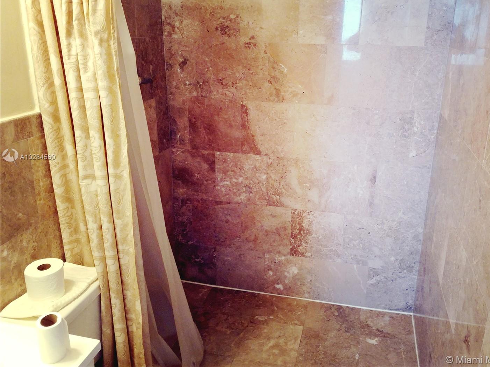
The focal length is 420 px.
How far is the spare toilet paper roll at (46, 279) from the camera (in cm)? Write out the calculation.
Opposite edges: (44, 258), (44, 300)
Actual span ≈ 14.3 cm
Apparent span = 300 − 258 = 42 px
Distance from the camera = focal length × actual span / apparent span = 420 × 14.3 / 42 = 143.0 cm
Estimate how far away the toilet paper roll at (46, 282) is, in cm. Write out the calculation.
Opposite edges: (44, 258), (44, 300)
Actual span ≈ 14.2 cm
Apparent span = 300 − 258 = 42 px
Distance from the camera = focal length × actual span / apparent span = 420 × 14.2 / 42 = 142.0 cm
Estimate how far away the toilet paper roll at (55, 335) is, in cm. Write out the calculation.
Opposite edges: (50, 312), (56, 362)
Actual span ≈ 11.9 cm
Apparent span = √((56 − 50)² + (362 − 312)²) = 50 px
Distance from the camera = focal length × actual span / apparent span = 420 × 11.9 / 50 = 100.0 cm
